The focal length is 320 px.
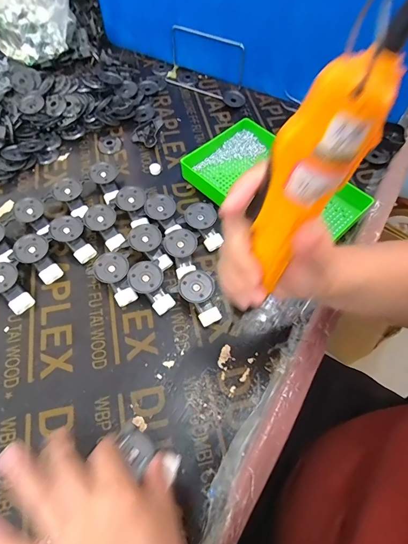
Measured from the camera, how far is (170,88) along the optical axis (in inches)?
25.00

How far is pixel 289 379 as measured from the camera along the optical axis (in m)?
0.358

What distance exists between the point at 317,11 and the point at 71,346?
0.524 m

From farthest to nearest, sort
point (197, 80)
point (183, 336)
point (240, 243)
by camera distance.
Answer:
point (197, 80) > point (183, 336) > point (240, 243)

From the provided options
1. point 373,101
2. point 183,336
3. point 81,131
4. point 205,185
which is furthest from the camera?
point 81,131

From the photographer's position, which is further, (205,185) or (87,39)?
(87,39)

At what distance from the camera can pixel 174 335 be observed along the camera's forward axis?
392mm

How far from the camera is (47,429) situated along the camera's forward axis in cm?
33.7

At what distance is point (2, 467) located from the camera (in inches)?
9.76

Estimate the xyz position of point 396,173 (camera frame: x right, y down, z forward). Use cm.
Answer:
(31.0, -15.8, 52.6)

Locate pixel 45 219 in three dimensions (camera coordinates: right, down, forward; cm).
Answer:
(-22.4, -7.4, 45.7)

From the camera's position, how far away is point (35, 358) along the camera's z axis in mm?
375

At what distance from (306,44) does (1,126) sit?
485mm

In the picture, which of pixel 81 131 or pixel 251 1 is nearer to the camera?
pixel 251 1

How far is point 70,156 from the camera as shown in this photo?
540 millimetres

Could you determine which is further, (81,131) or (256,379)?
(81,131)

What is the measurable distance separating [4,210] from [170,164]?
10.30 inches

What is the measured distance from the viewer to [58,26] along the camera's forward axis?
2.008 ft

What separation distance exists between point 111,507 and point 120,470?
0.033 m

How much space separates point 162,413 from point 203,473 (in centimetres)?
7.1

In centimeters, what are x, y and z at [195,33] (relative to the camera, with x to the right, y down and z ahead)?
(-1.5, -43.7, 60.0)

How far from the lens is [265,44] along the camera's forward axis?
0.537 metres

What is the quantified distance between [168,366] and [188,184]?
0.922 ft
